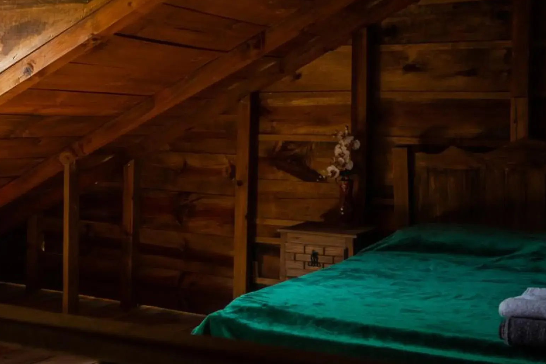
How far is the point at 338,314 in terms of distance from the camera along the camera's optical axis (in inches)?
98.0

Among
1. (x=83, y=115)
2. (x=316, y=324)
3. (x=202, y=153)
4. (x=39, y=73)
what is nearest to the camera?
(x=316, y=324)

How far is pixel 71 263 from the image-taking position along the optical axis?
4.70 metres

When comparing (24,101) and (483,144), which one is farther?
(483,144)

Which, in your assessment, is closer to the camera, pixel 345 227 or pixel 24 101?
pixel 24 101

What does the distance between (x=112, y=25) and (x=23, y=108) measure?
0.89 meters

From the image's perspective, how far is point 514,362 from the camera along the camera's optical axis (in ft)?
7.04

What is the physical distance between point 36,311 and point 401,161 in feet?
11.6

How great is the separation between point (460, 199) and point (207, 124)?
1.58 meters

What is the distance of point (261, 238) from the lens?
477 cm

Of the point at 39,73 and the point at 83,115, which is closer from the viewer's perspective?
the point at 39,73

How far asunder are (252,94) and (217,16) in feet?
4.43

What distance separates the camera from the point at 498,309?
8.35 feet

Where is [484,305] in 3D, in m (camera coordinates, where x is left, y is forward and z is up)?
(-0.68, 2.67, -0.39)

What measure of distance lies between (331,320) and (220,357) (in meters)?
1.70

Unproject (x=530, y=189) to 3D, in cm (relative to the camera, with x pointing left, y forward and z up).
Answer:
(-125, 400, -3)

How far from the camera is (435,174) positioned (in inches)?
166

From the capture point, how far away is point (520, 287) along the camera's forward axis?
296cm

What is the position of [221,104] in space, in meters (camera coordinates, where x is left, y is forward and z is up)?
(0.31, 4.71, 0.46)

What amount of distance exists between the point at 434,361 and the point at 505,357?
0.18 metres

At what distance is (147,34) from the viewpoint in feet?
10.6

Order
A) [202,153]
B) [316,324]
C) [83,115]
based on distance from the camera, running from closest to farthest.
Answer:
[316,324] < [83,115] < [202,153]

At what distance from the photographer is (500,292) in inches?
113
